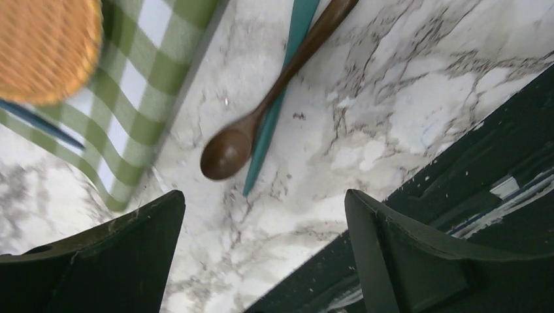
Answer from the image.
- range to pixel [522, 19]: 144 millimeters
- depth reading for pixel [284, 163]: 222 millimeters
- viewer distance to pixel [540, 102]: 163 millimeters
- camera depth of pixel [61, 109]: 236 millimeters
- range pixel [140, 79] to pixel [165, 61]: 27 millimeters
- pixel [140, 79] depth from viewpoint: 187 millimeters
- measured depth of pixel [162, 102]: 191 millimeters
